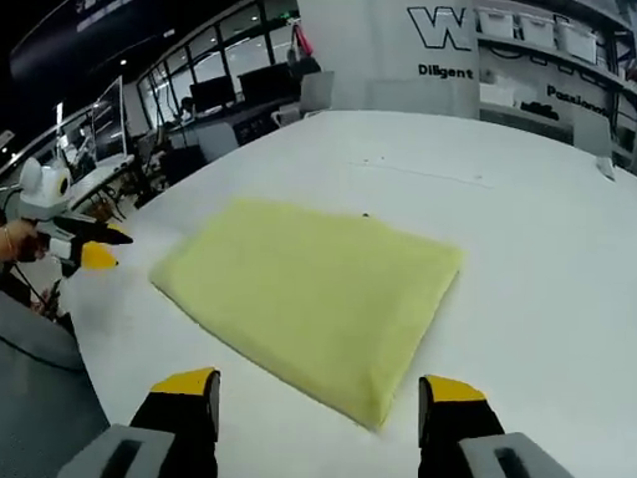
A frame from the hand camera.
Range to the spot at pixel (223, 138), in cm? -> Approximately 212.5 cm.
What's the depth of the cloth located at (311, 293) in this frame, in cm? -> Approximately 25.4 cm.
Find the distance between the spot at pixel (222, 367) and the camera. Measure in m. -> Approximately 0.197 m.
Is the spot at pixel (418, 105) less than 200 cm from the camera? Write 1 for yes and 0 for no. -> 1
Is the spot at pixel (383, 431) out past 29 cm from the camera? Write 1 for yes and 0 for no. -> 0
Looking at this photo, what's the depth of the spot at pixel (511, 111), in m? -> Approximately 1.332 m.
